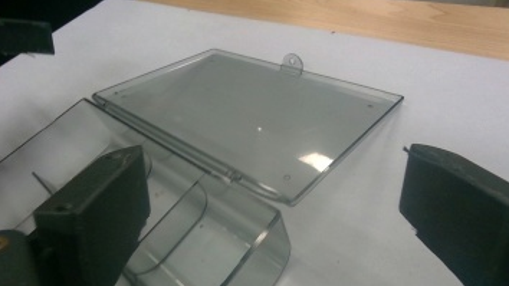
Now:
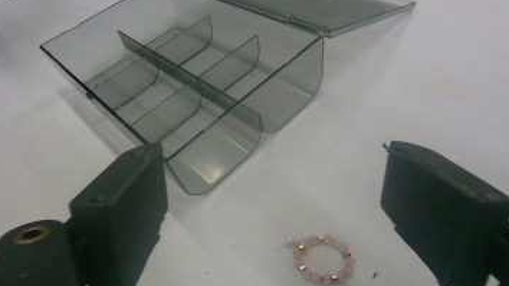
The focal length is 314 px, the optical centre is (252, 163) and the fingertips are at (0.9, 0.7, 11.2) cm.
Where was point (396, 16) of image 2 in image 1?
[381, 124]
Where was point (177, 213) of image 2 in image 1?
out of view
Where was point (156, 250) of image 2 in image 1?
out of view
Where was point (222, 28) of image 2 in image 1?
[159, 159]
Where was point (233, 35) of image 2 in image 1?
[174, 170]
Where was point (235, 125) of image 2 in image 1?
out of view
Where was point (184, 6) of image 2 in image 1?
[116, 128]
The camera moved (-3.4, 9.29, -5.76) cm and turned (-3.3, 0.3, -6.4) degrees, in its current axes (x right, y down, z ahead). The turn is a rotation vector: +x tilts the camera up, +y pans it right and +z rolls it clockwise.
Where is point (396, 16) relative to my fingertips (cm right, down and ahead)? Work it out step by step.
Same point in image 1: (381, 124)
Lens distortion: small
Corrected for the turn = (381, 124) rotated by (3.3, -0.3, 6.4) degrees = (385, 120)
Shift in y = 120 − 16 = 104 px
Pixels from centre = 120 − 163 = -43 px
Depth = (focal length × move down − pixels from centre × move ahead) ÷ shift = (314 × 9.29 − (-43) × (-5.76)) ÷ 104 = (2917.06 − 247.68) ÷ 104 = 2669.38 ÷ 104 = 25.7 cm
Right of the camera ≈ 11.9 cm
Down from the camera ≈ -12.2 cm
Offset = (right, down, depth) − fingertips = (11.9, -12.2, 25.7) − (0.9, 0.7, 11.2) = (11.0, -12.9, 14.5) cm
Between the fingers? no
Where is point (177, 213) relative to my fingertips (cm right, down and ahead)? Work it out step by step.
Same point in image 1: out of view, so can't triangulate
Depth ≈ 18.3 cm
Right of the camera = (x − centre x) × depth ÷ focal length = (177 − 252) × 18.3 ÷ 314 = -4.4 cm
Down from the camera = (y − centre y) × depth ÷ focal length = (213 − 163) × 18.3 ÷ 314 = 2.9 cm
Offset = (right, down, depth) − fingertips = (-4.4, 2.9, 18.3) − (0.9, 0.7, 11.2) = (-5.3, 2.2, 7.1) cm
Between the fingers? no
